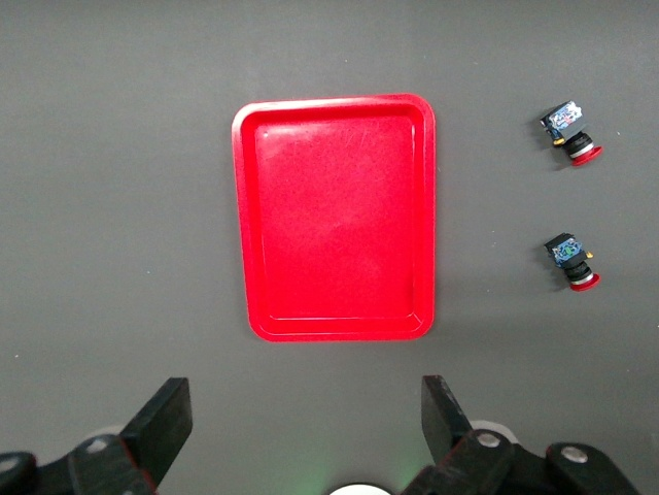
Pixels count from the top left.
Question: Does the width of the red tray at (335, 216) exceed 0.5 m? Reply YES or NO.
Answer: NO.

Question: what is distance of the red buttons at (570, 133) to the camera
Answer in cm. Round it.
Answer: ~50 cm.

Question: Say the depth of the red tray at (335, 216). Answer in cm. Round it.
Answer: ~56 cm.

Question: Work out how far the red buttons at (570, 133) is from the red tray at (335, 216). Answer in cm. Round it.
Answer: ~32 cm.

